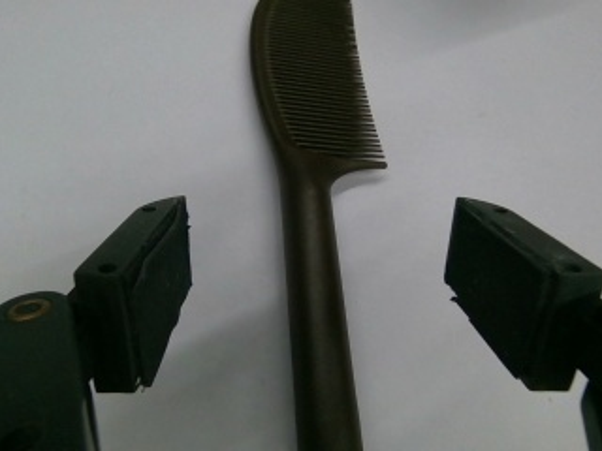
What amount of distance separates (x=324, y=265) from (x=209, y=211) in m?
0.047

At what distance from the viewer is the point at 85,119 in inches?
6.08

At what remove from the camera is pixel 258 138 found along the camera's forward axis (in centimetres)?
16.7

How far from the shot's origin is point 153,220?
88 millimetres

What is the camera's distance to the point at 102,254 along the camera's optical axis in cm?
7.4

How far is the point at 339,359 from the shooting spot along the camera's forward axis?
12.9cm

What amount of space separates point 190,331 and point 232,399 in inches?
1.00

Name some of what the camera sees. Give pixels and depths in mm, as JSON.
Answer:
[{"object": "comb handle", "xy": [318, 311], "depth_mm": 134}]

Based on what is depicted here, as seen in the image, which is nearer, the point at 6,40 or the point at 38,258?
the point at 38,258

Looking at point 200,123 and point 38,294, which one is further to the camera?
point 200,123

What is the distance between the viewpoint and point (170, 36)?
177 millimetres

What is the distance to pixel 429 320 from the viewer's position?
0.153 meters

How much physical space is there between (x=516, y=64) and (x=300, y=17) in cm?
11.7

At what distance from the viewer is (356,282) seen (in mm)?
152

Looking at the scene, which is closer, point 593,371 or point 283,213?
point 593,371

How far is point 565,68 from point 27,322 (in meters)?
0.263

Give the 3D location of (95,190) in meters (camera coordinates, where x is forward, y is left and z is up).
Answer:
(0.145, 0.074, 0.013)

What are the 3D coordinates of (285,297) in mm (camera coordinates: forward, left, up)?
(145, 6, -26)
